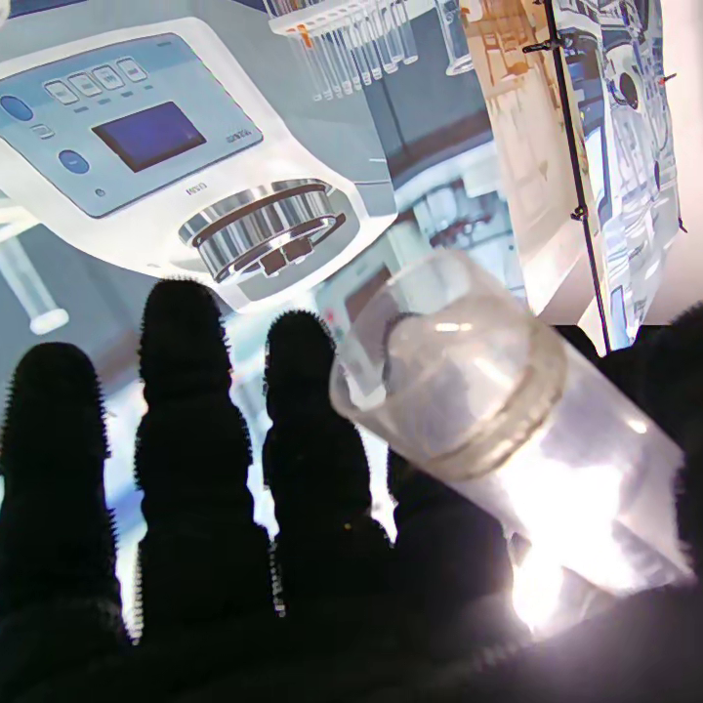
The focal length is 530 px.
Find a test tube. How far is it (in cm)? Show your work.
Position in the image: (48, 315)
Edges: (4, 241), (53, 329)
Span in the image = sqrt((53 - 4)**2 + (329 - 241)**2) = 101 px
True span ~ 9.8 cm
Distance = focal length * true span / span in the image = 530 * 9.8 / 101 = 51.4 cm
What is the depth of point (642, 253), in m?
2.042
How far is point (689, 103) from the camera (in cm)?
324.6
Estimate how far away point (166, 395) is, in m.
0.099
